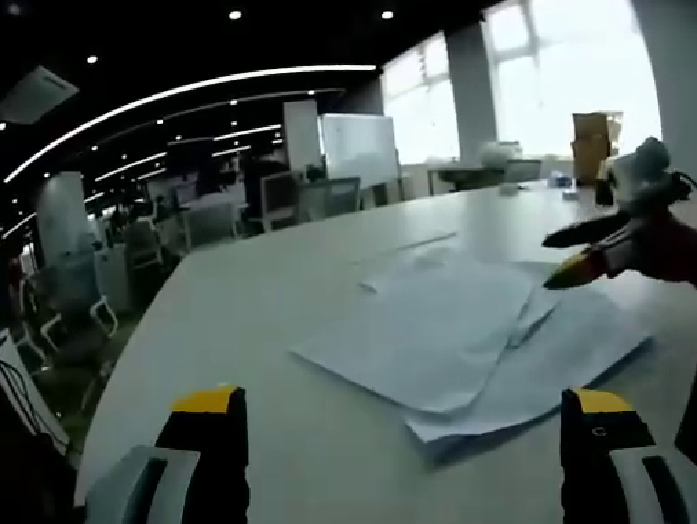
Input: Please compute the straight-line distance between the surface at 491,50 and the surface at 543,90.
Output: 0.83 meters
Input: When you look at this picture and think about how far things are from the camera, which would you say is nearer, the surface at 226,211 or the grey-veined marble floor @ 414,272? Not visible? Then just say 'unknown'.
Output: unknown
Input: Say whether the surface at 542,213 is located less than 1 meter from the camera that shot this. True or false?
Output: true
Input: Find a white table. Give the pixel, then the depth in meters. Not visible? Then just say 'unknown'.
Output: 262,326, 0.39 meters
